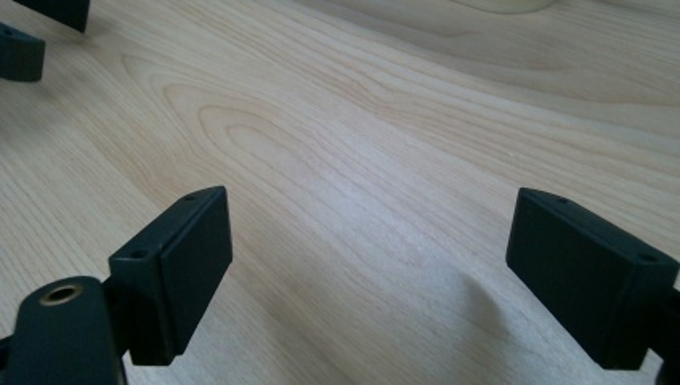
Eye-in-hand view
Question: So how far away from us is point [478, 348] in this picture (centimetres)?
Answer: I'd estimate 10.1 centimetres.

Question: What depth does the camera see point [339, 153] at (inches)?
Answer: The depth is 5.8 inches.

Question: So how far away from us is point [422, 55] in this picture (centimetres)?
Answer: The camera is 18.0 centimetres from point [422, 55].

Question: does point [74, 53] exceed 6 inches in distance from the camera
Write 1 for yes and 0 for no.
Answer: 1

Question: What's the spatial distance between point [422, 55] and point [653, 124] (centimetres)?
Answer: 10.4 centimetres

